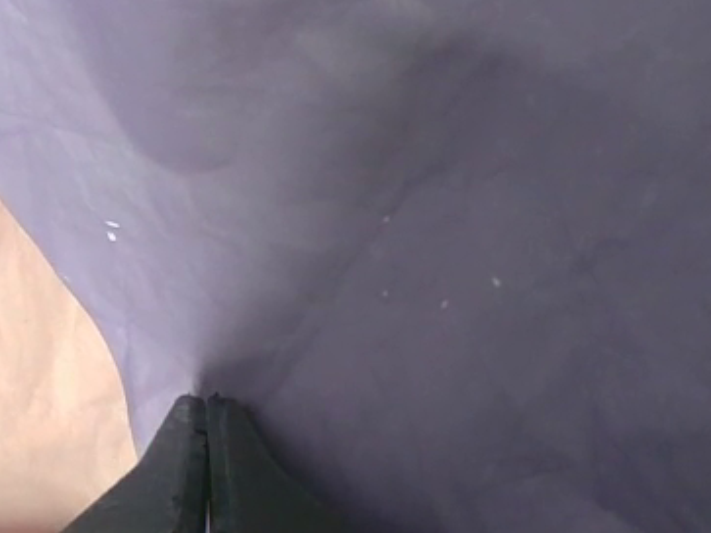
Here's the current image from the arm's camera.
Need the closer of the spot at (281, 69) and the spot at (12, 87) to the camera. -> the spot at (281, 69)
When you look at this photo, can you tell me which of the two, the spot at (390, 353) or the spot at (704, 63), is positioned farther away from the camera that took it? -> the spot at (390, 353)
What is the true 3D distance from the spot at (12, 87) to the spot at (281, 69)? -> 5.9 centimeters
